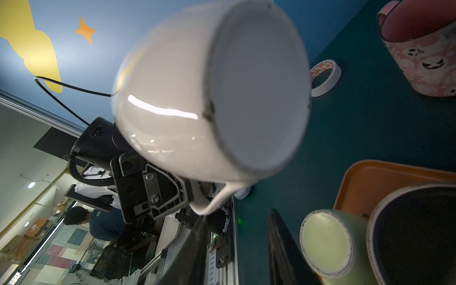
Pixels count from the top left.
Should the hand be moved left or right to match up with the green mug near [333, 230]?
Right, as far as I can tell.
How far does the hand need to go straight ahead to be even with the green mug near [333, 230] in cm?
Approximately 4.3 cm.
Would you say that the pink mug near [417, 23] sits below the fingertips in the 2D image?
No.
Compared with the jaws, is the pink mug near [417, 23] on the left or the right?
Should be right.
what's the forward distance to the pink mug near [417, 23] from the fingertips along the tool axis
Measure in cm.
Roughly 17.9 cm ahead of the tips.
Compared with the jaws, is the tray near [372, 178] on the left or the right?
Pretty sure it's right.
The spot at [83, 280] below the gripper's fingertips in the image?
Yes.
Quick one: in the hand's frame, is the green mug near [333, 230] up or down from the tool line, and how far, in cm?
Move the gripper 7.6 cm down.
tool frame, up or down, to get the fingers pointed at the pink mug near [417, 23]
The gripper should go up.
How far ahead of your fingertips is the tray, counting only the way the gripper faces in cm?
The tray: 12.3 cm.
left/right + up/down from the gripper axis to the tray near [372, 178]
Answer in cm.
It's 22.2 cm right and 8.6 cm down in the gripper's frame.
